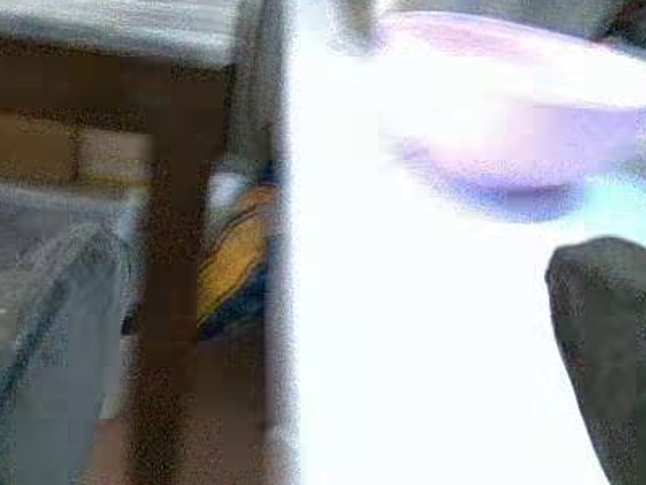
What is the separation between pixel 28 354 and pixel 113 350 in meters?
0.029

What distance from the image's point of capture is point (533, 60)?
0.402m

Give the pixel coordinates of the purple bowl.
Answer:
(509, 110)

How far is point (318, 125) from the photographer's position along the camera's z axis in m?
0.375

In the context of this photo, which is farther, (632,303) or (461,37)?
(461,37)

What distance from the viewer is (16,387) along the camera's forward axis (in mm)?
62

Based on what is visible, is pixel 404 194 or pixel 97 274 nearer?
pixel 97 274

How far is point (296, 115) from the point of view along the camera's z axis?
15.04 inches

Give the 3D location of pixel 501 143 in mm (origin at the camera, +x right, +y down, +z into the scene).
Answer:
(84, -47, 313)

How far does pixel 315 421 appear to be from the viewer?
18.9 centimetres

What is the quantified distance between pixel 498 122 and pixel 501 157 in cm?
2.3

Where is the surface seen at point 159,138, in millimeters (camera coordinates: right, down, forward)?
(-139, -89, 544)

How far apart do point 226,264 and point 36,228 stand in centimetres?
31.5

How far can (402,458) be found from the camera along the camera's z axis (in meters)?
0.178

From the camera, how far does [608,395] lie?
87 mm

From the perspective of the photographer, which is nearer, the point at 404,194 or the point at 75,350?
the point at 75,350

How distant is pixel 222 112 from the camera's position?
0.530 metres
